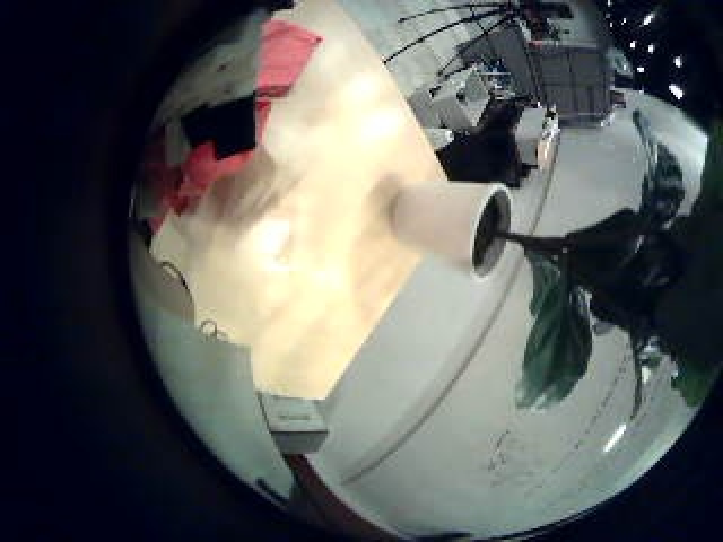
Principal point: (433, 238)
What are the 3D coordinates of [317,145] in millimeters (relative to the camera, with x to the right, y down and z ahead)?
(-195, -156, 225)

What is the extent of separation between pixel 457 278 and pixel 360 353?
750 millimetres

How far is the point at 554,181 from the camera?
3.111ft

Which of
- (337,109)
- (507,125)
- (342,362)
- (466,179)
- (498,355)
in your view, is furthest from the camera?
(466,179)

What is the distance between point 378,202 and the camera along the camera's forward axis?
13.51 inches

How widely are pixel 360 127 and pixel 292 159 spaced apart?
0.447ft

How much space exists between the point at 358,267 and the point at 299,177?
21.1 cm

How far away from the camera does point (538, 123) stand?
2.436ft

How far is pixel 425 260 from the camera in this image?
1026 mm

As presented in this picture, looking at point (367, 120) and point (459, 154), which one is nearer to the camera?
point (367, 120)

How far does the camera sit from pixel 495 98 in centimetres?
116.3

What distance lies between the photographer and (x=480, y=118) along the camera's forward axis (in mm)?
1056

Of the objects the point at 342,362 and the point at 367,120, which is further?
the point at 342,362

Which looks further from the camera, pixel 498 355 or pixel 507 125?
pixel 507 125

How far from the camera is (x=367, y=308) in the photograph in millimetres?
383

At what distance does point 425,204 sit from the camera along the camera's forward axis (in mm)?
306

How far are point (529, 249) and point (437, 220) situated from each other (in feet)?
0.508

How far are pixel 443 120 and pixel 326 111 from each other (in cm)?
106.5

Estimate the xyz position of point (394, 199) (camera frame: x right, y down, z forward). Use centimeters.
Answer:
(-8.9, -8.7, 36.9)

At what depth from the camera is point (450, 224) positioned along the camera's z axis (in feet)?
0.866

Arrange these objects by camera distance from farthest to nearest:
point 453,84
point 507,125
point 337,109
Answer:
point 507,125 → point 453,84 → point 337,109

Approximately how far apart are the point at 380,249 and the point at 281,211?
21.7 centimetres

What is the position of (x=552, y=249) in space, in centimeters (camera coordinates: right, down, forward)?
(16.8, 1.5, 21.0)
